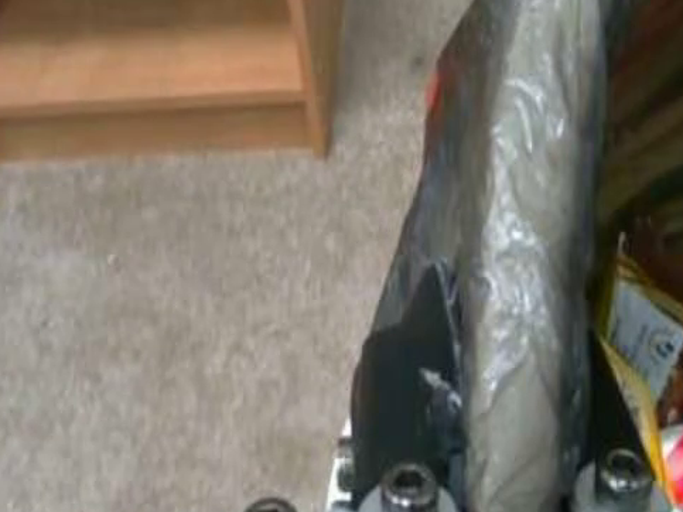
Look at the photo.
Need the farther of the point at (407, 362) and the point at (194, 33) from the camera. The point at (194, 33).
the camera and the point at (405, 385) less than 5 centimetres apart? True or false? False.
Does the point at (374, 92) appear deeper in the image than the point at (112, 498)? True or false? True.
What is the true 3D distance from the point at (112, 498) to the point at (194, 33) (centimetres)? 37.9 centimetres.
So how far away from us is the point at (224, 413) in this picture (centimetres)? 59.4 centimetres.
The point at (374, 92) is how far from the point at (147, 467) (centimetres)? 39.0 centimetres.
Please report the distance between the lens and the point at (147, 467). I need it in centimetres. 57.7 centimetres.
